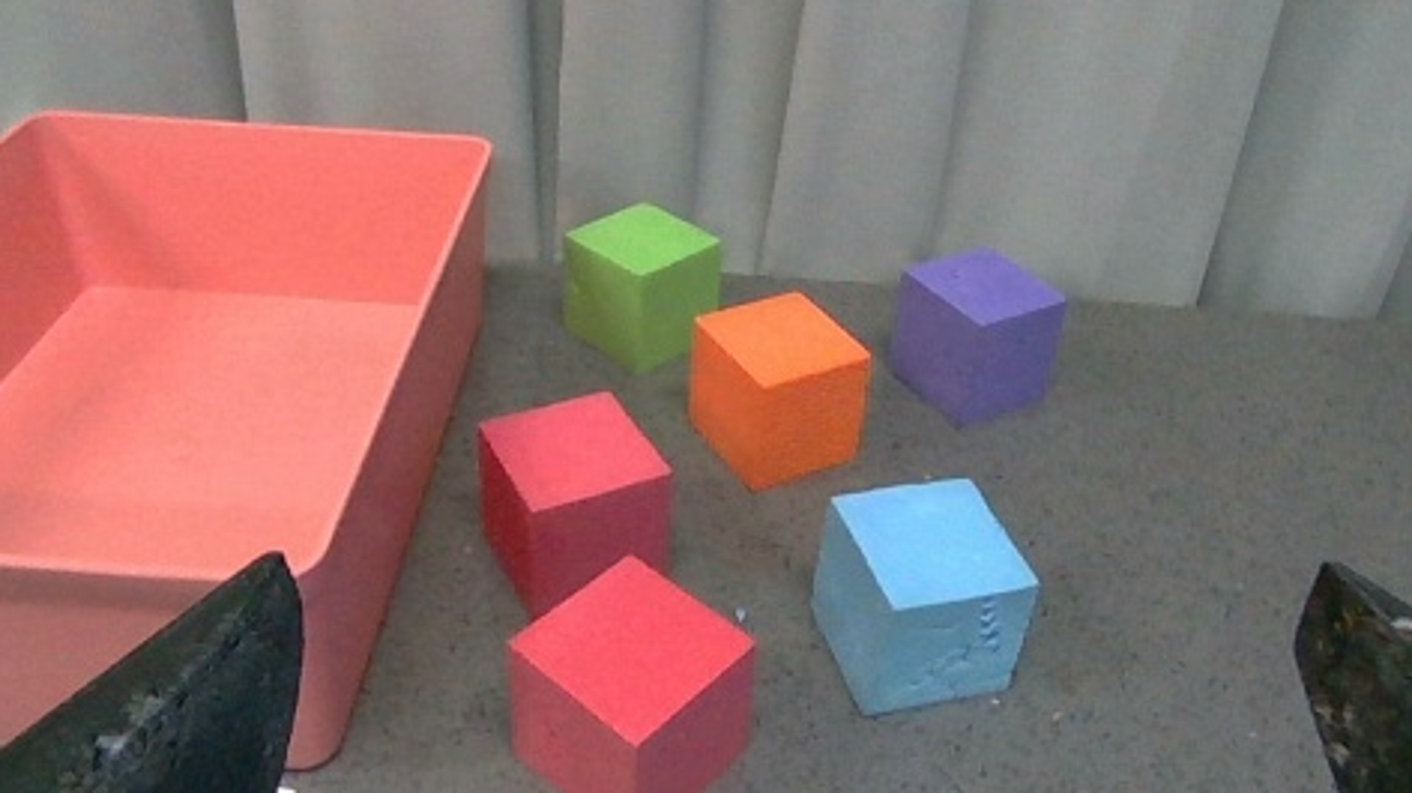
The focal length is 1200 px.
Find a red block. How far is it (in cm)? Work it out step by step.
Location: (632, 680)
Edge pixels: (545, 777), (710, 612)
Size in pixels = √((710 - 545)² + (777 - 612)²) = 233 px
Real size ≈ 7.9 cm
Distance from the camera = focal length × real size / size in pixels = 1200 × 7.9 / 233 = 40.7 cm
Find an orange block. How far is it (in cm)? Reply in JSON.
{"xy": [779, 378], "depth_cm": 52.6}
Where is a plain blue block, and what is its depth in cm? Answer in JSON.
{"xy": [925, 588], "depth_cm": 42.1}
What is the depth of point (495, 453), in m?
0.474
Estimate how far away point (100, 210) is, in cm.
64.8
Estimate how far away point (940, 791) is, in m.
0.421
